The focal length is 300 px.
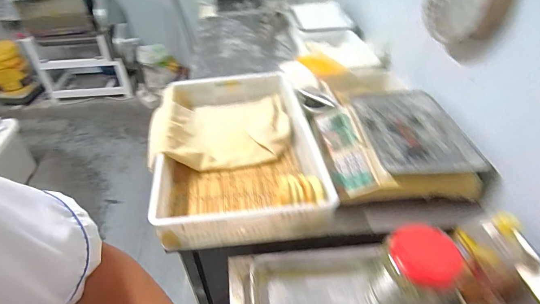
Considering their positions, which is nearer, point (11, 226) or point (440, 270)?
point (11, 226)

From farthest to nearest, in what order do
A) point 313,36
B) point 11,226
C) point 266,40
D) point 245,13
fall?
1. point 245,13
2. point 266,40
3. point 313,36
4. point 11,226

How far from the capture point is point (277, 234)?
0.717 m

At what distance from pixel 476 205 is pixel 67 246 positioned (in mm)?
895

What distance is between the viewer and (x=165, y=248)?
69.4cm

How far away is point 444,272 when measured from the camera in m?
0.535

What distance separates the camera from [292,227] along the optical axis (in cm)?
70.1

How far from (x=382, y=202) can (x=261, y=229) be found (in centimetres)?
32.9

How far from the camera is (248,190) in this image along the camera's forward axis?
83.1 cm

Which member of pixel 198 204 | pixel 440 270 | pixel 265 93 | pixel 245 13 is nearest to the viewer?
pixel 440 270

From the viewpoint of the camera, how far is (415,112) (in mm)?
935

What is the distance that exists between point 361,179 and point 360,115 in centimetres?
24.8

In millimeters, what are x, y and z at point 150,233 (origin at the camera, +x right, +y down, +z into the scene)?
(-699, 472, 1704)

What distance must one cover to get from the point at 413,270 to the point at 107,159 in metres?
2.206

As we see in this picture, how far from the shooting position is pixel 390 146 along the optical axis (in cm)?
86.2

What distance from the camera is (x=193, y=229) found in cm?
67.4

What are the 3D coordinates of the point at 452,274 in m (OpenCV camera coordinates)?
(0.295, 0.200, 0.532)

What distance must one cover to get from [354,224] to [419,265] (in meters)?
0.237

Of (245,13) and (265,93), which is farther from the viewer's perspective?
(245,13)

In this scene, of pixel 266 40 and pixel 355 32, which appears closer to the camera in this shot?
pixel 355 32

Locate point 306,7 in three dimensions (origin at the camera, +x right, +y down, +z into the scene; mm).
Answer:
(215, -878, 1874)

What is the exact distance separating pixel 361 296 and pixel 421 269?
0.174m

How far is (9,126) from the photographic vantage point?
6.800 feet
